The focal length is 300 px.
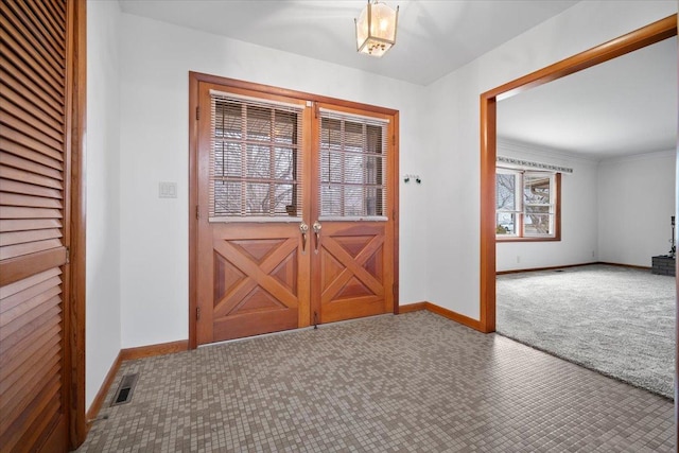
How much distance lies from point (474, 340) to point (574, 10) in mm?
2601

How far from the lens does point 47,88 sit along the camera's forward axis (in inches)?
44.1

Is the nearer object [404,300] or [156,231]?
[156,231]

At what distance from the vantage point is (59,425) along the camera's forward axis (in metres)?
1.26

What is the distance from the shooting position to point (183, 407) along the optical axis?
1.65m

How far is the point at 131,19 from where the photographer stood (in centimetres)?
225

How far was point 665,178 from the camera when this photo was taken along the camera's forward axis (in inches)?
253

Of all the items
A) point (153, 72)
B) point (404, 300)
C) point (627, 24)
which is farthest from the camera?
point (404, 300)

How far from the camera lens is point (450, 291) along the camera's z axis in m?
3.18

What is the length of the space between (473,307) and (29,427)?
119 inches

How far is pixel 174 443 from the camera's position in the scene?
1.39m

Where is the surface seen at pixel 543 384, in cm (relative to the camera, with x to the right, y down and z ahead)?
(129, 100, 191)

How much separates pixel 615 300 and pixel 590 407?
10.6 feet

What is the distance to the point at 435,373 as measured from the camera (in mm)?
2018

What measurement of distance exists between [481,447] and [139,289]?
2399mm

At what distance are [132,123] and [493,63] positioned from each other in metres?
3.07

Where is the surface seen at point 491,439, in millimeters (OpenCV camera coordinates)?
(714, 1000, 1414)

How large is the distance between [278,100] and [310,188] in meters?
0.84

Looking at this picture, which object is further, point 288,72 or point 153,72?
point 288,72

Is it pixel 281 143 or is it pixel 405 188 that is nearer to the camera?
pixel 281 143

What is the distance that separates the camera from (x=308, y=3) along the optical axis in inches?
84.4

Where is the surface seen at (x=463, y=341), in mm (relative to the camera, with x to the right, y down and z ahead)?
(1062, 984, 2590)

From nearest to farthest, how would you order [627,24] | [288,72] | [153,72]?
[627,24] < [153,72] < [288,72]
